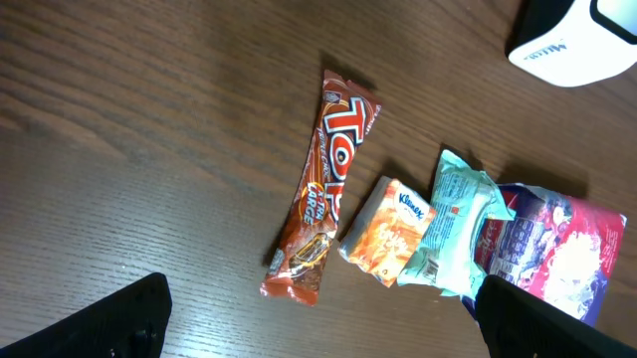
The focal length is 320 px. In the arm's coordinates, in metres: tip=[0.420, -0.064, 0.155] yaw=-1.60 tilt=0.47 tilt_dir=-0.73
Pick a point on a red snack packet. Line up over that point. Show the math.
Red snack packet: at (350, 107)
Going straight down, the gripper lands at: (254, 201)
Gap right in the picture: about 0.064 m
Gap up in the picture: about 0.070 m
Picture right, in the arm's axes = (cos(yaw), sin(yaw)) = (cos(-1.60), sin(-1.60)) = (-0.029, -1.000)
Picture up, in the arm's axes = (-sin(yaw), cos(yaw)) = (1.000, -0.029)
Move = gap right * picture right + gap up * picture up = 0.064 * (-0.029, -1.000) + 0.070 * (1.000, -0.029) = (0.068, -0.066) m
New position = tip + move = (0.420, -0.064) + (0.068, -0.066) = (0.488, -0.130) m
Distance to move = sqrt(0.068^2 + (-0.066)^2) = 0.095 m
Lined up already (within 0.02 m)? 0.095 >= 0.02, so no
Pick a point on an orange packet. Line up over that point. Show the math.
Orange packet: at (394, 218)
Going straight down, the gripper lands at: (254, 201)
Gap right in the picture: about 0.100 m
Gap up in the picture: about -0.011 m
Picture right, in the arm's axes = (cos(yaw), sin(yaw)) = (cos(-1.60), sin(-1.60)) = (-0.029, -1.000)
Picture up, in the arm's axes = (-sin(yaw), cos(yaw)) = (1.000, -0.029)
Move = gap right * picture right + gap up * picture up = 0.100 * (-0.029, -1.000) + (-0.011) * (1.000, -0.029) = (-0.014, -0.100) m
New position = tip + move = (0.420, -0.064) + (-0.014, -0.100) = (0.406, -0.164) m
Distance to move = sqrt((-0.014)^2 + (-0.100)^2) = 0.101 m
Lined up already (within 0.02 m)? 0.101 >= 0.02, so no
